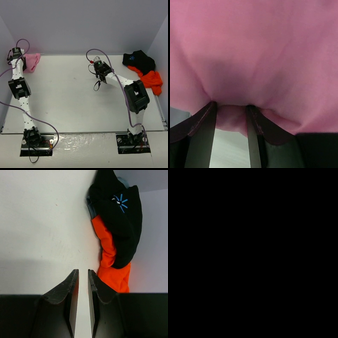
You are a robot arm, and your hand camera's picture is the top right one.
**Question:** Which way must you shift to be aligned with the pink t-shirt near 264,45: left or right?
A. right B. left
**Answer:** A.

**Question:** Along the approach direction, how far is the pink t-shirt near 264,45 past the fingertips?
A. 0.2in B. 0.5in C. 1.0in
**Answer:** C.

